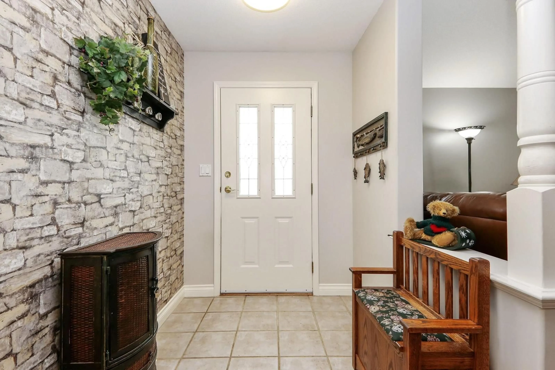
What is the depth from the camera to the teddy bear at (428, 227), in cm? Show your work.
Edge pixels: (404, 227), (454, 227)
Actual size across the view ≈ 27.2 cm
Apparent size = 454 - 404 = 50 px
Focal length ≈ 260 px
Distance = focal length × actual size / apparent size = 260 × 27.2 / 50 = 141.4 cm
